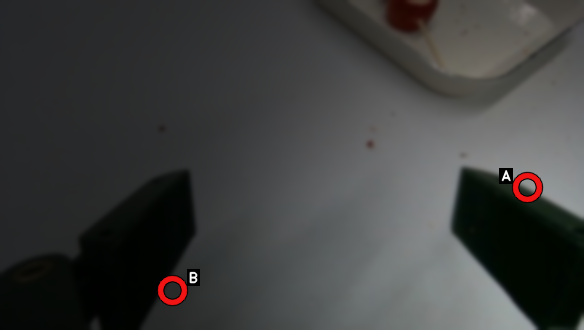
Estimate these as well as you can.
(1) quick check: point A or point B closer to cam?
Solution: Point B.
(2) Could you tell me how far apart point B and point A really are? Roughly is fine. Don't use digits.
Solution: Sixteen centimetres.
